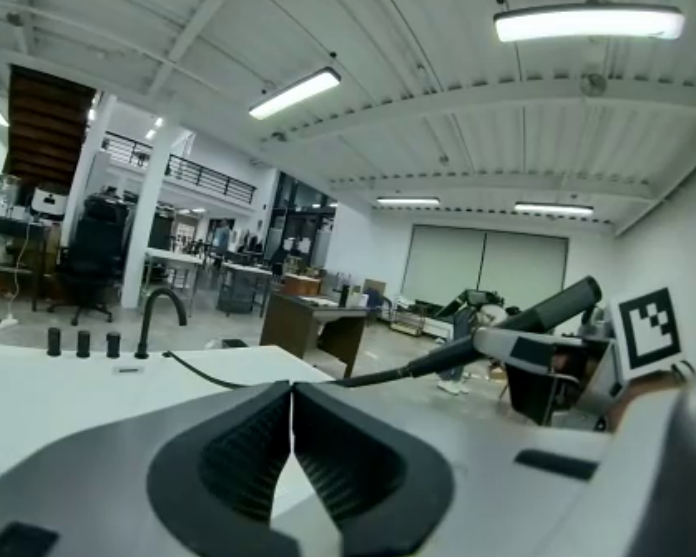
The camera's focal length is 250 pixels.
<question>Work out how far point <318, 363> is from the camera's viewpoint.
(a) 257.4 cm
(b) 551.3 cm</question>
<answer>a</answer>
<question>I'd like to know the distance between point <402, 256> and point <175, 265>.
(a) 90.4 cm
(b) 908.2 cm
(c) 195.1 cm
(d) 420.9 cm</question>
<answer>d</answer>
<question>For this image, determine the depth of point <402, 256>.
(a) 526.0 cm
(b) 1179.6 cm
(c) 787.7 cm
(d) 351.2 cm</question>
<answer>a</answer>
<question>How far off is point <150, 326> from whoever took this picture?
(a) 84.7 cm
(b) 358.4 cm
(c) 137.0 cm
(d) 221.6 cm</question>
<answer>d</answer>
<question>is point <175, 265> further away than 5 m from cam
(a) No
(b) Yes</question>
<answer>a</answer>
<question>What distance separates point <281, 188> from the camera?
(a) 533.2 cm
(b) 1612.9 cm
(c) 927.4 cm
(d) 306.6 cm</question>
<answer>a</answer>
